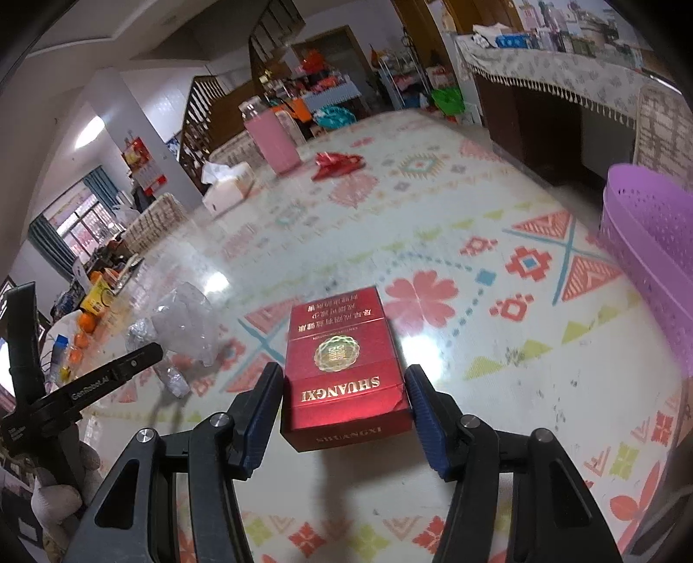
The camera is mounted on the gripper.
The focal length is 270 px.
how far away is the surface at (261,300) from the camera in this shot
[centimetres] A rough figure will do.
About 25 cm.
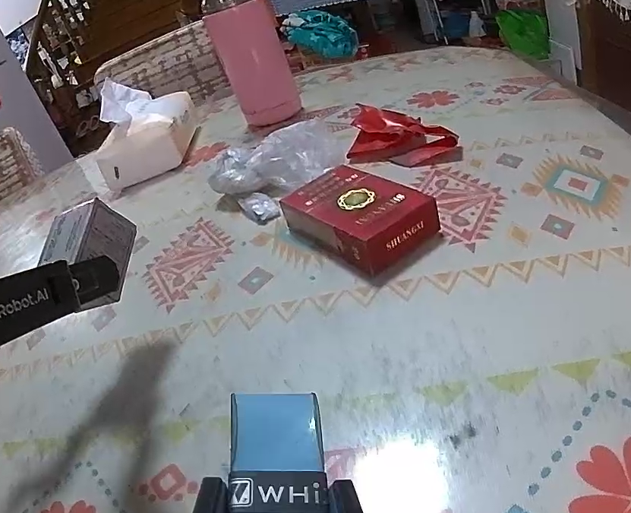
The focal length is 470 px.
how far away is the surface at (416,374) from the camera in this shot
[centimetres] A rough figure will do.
About 19 cm.
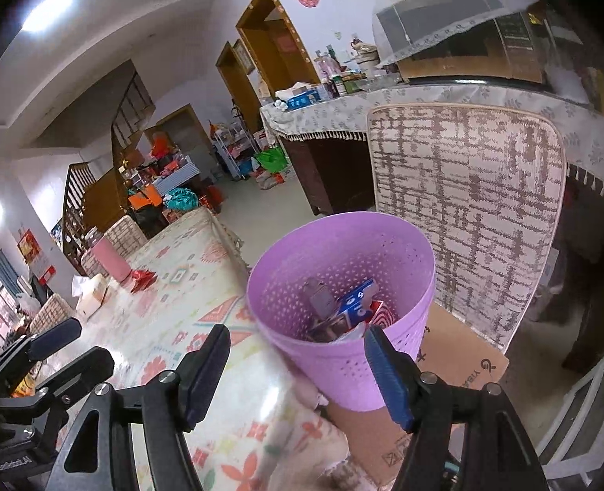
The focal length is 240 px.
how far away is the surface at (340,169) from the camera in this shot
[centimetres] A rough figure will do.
About 156 cm.
